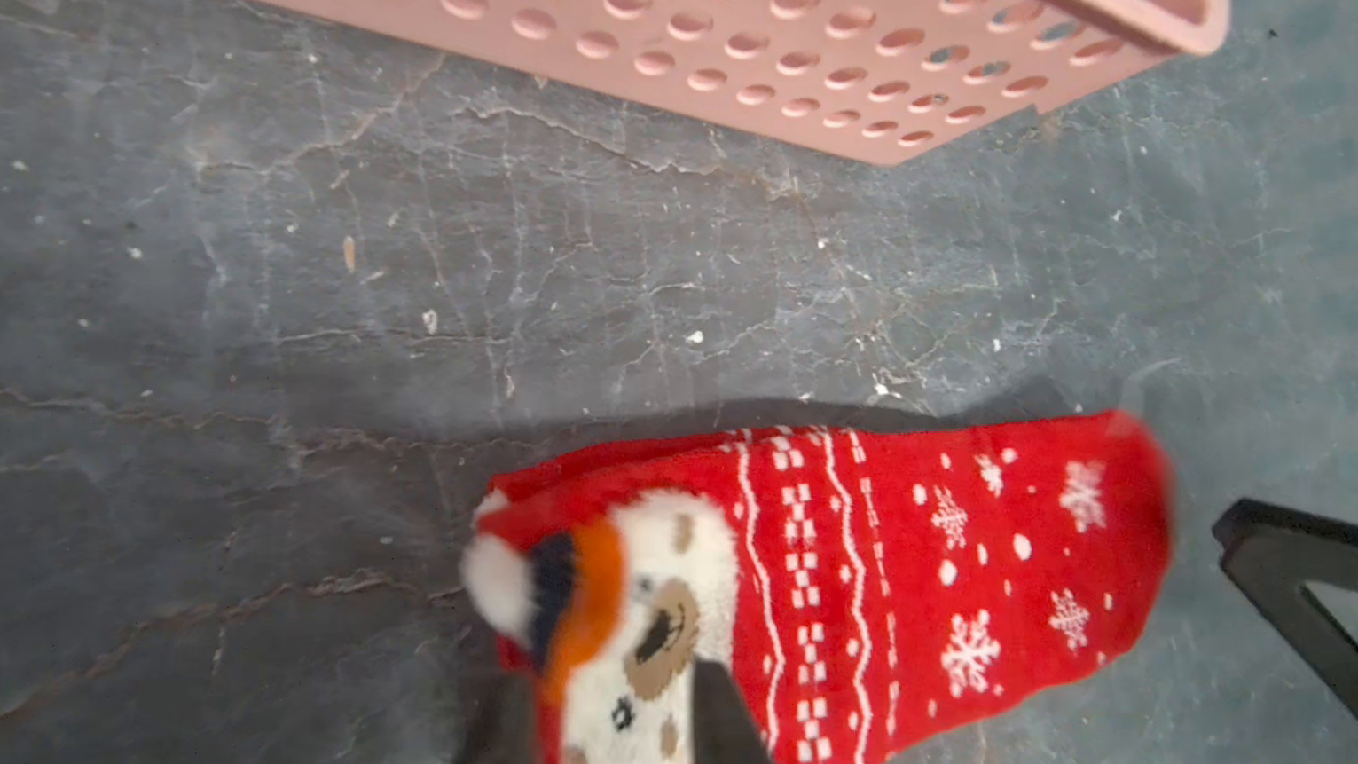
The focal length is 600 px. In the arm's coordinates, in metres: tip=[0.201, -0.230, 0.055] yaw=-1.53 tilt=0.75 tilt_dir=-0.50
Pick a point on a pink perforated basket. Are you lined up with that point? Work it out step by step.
Pink perforated basket: pixel (856, 29)
Spot straight below the gripper: (568, 676)
Error right in the picture: about 0.054 m
Error up in the picture: about 0.123 m
Picture right, in the arm's axes = (cos(yaw), sin(yaw)) = (cos(-1.53), sin(-1.53)) = (0.041, -0.999)
Picture up, in the arm's axes = (-sin(yaw), cos(yaw)) = (0.999, 0.041)
Move = error right * picture right + error up * picture up = 0.054 * (0.041, -0.999) + 0.123 * (0.999, 0.041) = (0.125, -0.049) m
New position = tip + move = (0.201, -0.230) + (0.125, -0.049) = (0.326, -0.279) m
Length of the move = sqrt(0.125^2 + (-0.049)^2) = 0.134 m
Lined up (within 0.02 m)? 0.134 >= 0.02, so no
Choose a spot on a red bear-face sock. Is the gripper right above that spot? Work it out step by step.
Red bear-face sock: pixel (903, 580)
Spot straight below the gripper: (568, 676)
Error right in the picture: about 0.107 m
Error up in the picture: about 0.007 m
Picture right, in the arm's axes = (cos(yaw), sin(yaw)) = (cos(-1.53), sin(-1.53)) = (0.041, -0.999)
Picture up, in the arm's axes = (-sin(yaw), cos(yaw)) = (0.999, 0.041)
Move = error right * picture right + error up * picture up = 0.107 * (0.041, -0.999) + 0.007 * (0.999, 0.041) = (0.011, -0.107) m
New position = tip + move = (0.201, -0.230) + (0.011, -0.107) = (0.212, -0.337) m
Length of the move = sqrt(0.011^2 + (-0.107)^2) = 0.108 m
Lined up (within 0.02 m)? 0.108 >= 0.02, so no
